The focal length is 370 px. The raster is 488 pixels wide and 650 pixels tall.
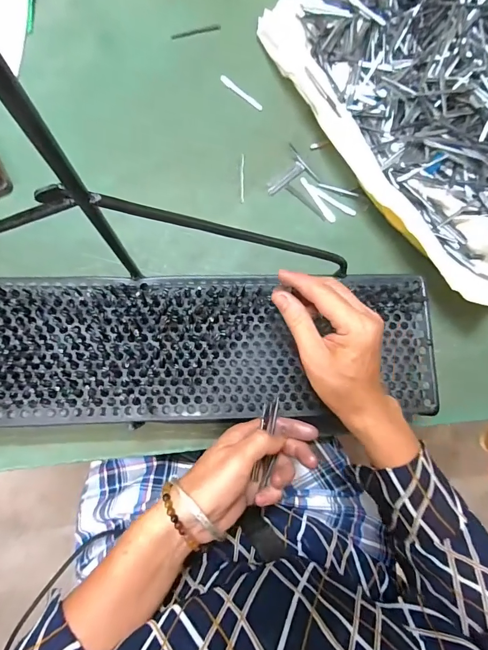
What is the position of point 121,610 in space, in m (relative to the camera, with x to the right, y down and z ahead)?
(-0.089, 0.209, 0.271)

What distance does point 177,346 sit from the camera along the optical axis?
1.211 feet

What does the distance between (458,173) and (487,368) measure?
0.25 meters

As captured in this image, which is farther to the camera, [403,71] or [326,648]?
[403,71]

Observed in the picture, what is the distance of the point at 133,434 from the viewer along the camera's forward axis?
1.345 feet

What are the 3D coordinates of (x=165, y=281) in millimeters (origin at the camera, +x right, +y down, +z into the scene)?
(-81, -44, 379)

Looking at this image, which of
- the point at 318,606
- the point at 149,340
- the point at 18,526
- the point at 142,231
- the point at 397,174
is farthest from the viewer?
the point at 18,526

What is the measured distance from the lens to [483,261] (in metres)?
0.47

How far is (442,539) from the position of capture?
0.28 meters

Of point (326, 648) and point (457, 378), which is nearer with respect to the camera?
point (326, 648)

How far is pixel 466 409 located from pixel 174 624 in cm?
38.1

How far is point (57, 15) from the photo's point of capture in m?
0.48

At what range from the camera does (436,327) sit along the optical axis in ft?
1.50

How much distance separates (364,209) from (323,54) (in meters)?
0.22

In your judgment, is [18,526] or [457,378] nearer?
[457,378]

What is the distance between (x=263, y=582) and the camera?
283mm

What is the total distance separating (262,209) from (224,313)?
0.558 ft

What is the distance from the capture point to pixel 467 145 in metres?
0.46

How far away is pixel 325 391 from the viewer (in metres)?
0.29

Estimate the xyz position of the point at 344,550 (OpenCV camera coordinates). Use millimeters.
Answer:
(101, 228, 374)

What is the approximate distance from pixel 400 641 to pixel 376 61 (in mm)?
611

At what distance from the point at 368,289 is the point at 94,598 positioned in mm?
355

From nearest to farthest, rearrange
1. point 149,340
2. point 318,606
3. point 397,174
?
point 318,606
point 149,340
point 397,174
